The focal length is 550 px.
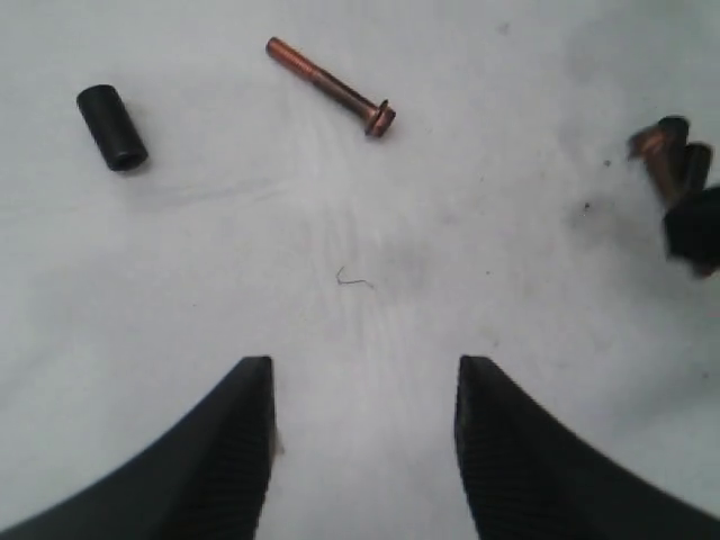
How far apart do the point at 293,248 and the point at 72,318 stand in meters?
0.10

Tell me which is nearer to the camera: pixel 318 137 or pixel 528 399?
pixel 528 399

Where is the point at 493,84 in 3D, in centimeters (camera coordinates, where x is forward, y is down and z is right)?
(32.4, -9.4, 7.7)

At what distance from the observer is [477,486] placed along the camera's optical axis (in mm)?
103

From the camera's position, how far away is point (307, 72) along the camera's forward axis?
0.930 feet

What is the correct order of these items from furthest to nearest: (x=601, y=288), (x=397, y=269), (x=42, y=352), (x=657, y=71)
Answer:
(x=657, y=71) > (x=601, y=288) > (x=397, y=269) > (x=42, y=352)

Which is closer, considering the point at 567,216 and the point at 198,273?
the point at 198,273

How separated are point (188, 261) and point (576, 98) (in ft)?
0.81

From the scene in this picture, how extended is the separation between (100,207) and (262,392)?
0.586ft

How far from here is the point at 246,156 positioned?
0.892ft

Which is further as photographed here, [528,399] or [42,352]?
[42,352]

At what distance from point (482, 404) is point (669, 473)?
262mm

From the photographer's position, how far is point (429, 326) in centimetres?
27.8

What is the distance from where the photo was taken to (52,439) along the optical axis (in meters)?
0.22

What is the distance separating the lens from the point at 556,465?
0.250 ft

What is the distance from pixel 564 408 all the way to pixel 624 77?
0.21 m

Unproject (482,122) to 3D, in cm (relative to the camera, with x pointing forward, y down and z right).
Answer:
(31.6, -7.0, 6.9)

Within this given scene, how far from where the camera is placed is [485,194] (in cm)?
30.5

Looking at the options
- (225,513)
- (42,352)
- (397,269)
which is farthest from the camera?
(397,269)

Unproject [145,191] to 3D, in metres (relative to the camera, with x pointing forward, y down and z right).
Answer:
(0.255, -0.025, -0.098)

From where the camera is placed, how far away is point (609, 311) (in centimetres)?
31.0

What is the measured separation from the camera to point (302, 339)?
0.26 m
